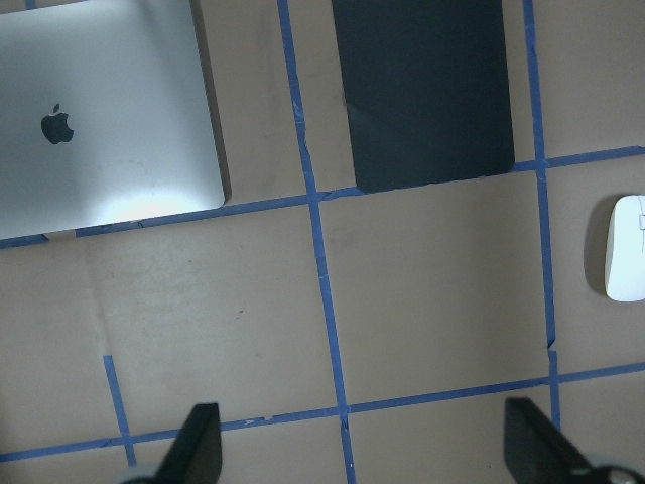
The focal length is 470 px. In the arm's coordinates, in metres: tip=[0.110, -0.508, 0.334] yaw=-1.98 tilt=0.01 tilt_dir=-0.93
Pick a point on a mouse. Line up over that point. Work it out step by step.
Mouse: pixel (626, 239)
Where the gripper would land: (334, 266)
Gap right in the image ~ 0.294 m
Gap up in the image ~ 0.024 m
Image right, in the arm's axes = (cos(yaw), sin(yaw)) = (cos(-1.98), sin(-1.98)) = (-0.398, -0.917)
Image up, in the arm's axes = (-sin(yaw), cos(yaw)) = (0.917, -0.398)
Move = gap right * image right + gap up * image up = 0.294 * (-0.398, -0.917) + 0.024 * (0.917, -0.398) = (-0.095, -0.279) m
New position = tip + move = (0.110, -0.508) + (-0.095, -0.279) = (0.015, -0.787) m
Length of the move = sqrt((-0.095)**2 + (-0.279)**2) = 0.295 m
Already lined up (within 0.02 m)? 0.295 >= 0.02, so no
